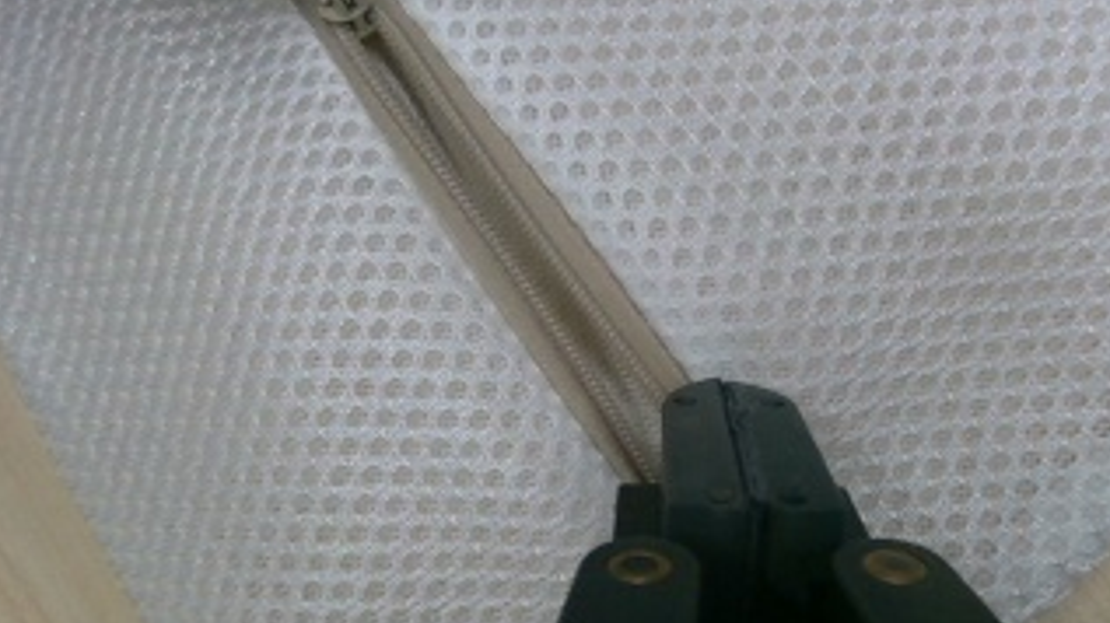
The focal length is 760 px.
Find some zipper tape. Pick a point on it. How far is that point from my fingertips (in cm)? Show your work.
Where the fingertips would meet: at (717, 446), depth: about 11.2 cm
Zipper tape: at (590, 358), depth: about 11.7 cm
Forward = object depth - fingertip depth = 11.7 - 11.2 = 0.5 cm
Right of the fingertips: about -1.9 cm
Down from the fingertips: about -1.3 cm
Distance = sqrt(forward^2 + right^2 + down^2) = sqrt(0.5^2 + (-1.9)^2 + (-1.3)^2) = 2.4 cm
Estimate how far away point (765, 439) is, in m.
0.085
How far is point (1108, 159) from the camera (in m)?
0.112
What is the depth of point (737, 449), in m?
0.084
